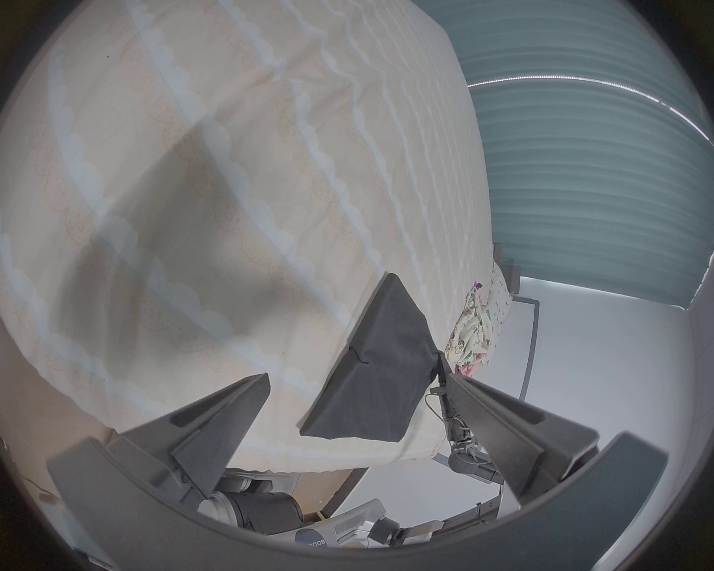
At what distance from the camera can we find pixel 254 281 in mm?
125

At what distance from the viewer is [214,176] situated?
9.2cm

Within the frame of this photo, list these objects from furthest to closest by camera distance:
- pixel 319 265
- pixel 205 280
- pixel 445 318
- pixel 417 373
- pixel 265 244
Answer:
1. pixel 445 318
2. pixel 417 373
3. pixel 319 265
4. pixel 265 244
5. pixel 205 280

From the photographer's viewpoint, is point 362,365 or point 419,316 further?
point 419,316

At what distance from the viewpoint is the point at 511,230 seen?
1362 millimetres

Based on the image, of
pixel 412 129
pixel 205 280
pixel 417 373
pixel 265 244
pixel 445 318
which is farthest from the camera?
pixel 445 318

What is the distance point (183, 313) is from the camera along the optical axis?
0.092m

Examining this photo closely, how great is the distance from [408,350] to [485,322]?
53.3 centimetres

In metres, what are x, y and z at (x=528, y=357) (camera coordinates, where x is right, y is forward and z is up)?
(1.295, 1.094, -0.538)

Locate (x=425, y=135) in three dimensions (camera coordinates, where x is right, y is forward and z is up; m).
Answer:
(0.121, 0.275, 0.264)

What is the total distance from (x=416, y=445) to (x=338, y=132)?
0.897m

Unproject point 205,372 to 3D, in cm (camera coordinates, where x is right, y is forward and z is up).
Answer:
(-10.2, 10.4, -5.9)

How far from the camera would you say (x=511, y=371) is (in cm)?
110.0

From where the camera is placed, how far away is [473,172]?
589mm

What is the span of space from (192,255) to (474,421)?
170 millimetres

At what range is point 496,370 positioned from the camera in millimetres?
1166

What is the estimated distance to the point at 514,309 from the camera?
1389 millimetres

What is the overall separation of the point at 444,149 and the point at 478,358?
72.1 centimetres

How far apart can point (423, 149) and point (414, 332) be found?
30.6 centimetres

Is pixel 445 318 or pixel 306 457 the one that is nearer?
pixel 306 457

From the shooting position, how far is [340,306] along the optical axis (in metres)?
0.190

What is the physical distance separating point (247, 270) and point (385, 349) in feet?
0.614

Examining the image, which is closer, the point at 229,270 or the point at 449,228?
the point at 229,270
